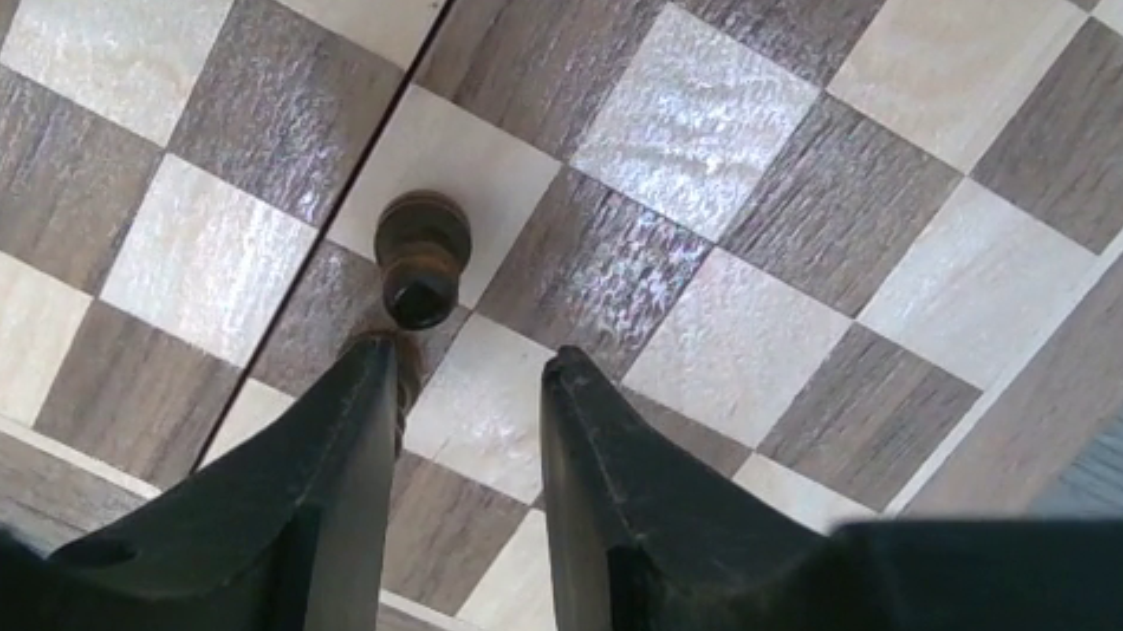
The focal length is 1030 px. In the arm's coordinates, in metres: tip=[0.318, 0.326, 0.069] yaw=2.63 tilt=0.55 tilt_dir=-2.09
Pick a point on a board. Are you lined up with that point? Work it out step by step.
Board: at (724, 114)
Where the gripper would land: (463, 293)
Gap right in the image: about 0.042 m
Gap up in the image: about 0.032 m
Image right, in the arm's axes = (cos(yaw), sin(yaw)) = (cos(2.63), sin(2.63)) = (-0.872, 0.490)
Image up, in the arm's axes = (-sin(yaw), cos(yaw)) = (-0.490, -0.872)
Move = gap right * image right + gap up * image up = 0.042 * (-0.872, 0.490) + 0.032 * (-0.490, -0.872) = (-0.052, -0.007) m
New position = tip + move = (0.318, 0.326) + (-0.052, -0.007) = (0.266, 0.319) m
Length of the move = sqrt((-0.052)^2 + (-0.007)^2) = 0.052 m
Lined up (within 0.02 m)? 0.052 >= 0.02, so no
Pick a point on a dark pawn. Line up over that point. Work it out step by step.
Dark pawn: at (422, 256)
Where the gripper would land: (463, 293)
Gap right in the image: about -0.006 m
Gap up in the image: about 0.013 m
Image right, in the arm's axes = (cos(yaw), sin(yaw)) = (cos(2.63), sin(2.63)) = (-0.872, 0.490)
Image up, in the arm's axes = (-sin(yaw), cos(yaw)) = (-0.490, -0.872)
Move = gap right * image right + gap up * image up = -0.006 * (-0.872, 0.490) + 0.013 * (-0.490, -0.872) = (-0.001, -0.014) m
New position = tip + move = (0.318, 0.326) + (-0.001, -0.014) = (0.317, 0.312) m
Length of the move = sqrt((-0.001)^2 + (-0.014)^2) = 0.014 m
Lined up before the move (within 0.02 m)? 0.014 < 0.02, so yes
